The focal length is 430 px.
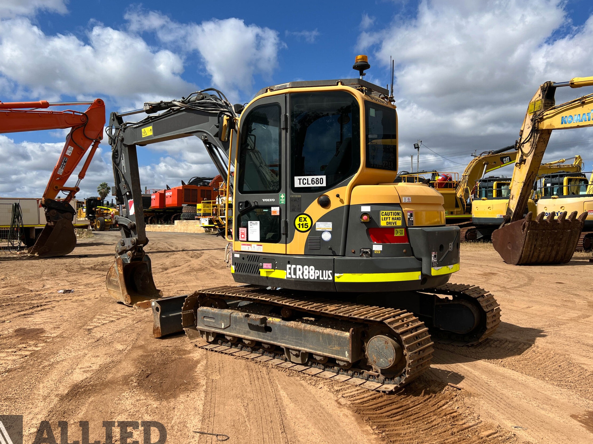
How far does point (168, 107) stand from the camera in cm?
719

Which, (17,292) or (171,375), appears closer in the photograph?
(171,375)

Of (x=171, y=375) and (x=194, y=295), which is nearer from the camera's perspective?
(x=171, y=375)

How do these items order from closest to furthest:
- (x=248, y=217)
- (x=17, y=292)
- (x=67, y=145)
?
(x=248, y=217) < (x=17, y=292) < (x=67, y=145)

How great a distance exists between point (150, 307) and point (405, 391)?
5.37m

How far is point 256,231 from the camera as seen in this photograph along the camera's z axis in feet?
18.1

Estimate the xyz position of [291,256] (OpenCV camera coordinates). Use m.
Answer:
(-0.06, 0.41, 5.17)

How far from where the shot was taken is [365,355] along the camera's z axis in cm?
478

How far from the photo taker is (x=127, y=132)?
26.9 ft

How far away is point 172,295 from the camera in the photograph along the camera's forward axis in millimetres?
9687

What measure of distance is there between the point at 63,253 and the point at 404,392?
15958 millimetres

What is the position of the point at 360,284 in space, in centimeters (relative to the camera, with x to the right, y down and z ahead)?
(73, 71, 485)

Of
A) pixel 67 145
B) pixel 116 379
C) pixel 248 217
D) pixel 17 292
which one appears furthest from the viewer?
pixel 67 145

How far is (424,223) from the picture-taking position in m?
5.03

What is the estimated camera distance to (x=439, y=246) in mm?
5008

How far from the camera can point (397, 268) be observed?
4.83m

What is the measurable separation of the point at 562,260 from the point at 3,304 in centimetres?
1593

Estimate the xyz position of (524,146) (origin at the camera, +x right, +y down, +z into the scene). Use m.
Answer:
(7.65, -2.54, 14.54)

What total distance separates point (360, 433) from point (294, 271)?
6.53 feet

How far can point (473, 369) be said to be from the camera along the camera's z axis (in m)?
5.07

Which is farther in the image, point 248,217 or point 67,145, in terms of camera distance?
point 67,145

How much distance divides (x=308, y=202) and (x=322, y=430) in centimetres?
247

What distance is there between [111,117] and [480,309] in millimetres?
7456
